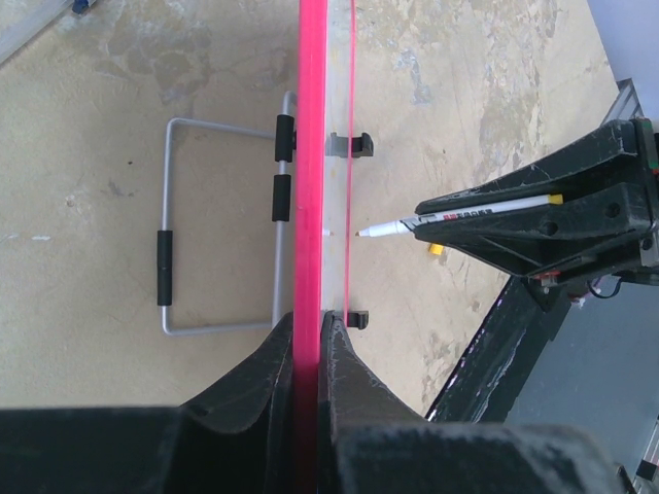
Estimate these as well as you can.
**So how far is pixel (x=637, y=429) from pixel (x=566, y=338)?
a) 12 in b) 26 in**
a) 12 in

**So how far is pixel (x=624, y=474) from pixel (x=427, y=91)?
a) 28 in b) 17 in**
a) 28 in

**So how far is pixel (x=258, y=138) from pixel (x=442, y=343)?
a) 6 in b) 11 in c) 3 in d) 1 in**
b) 11 in

**Let me know how far beyond pixel (x=258, y=138) pixel (x=427, y=91) sits along the viewing direction.
a) 4 in b) 2 in**
a) 4 in

**What is the distance between the camera and pixel (x=566, y=338)?
a) 34 in b) 49 in c) 24 in d) 70 in**
c) 24 in

**Of pixel (x=637, y=429) and pixel (x=554, y=140), which sits deeper in the scene?
a) pixel (x=637, y=429) b) pixel (x=554, y=140)**
a) pixel (x=637, y=429)

**I'd like the distance from the camera to pixel (x=624, y=474).
a) 56 in b) 28 in c) 79 in d) 40 in**
b) 28 in

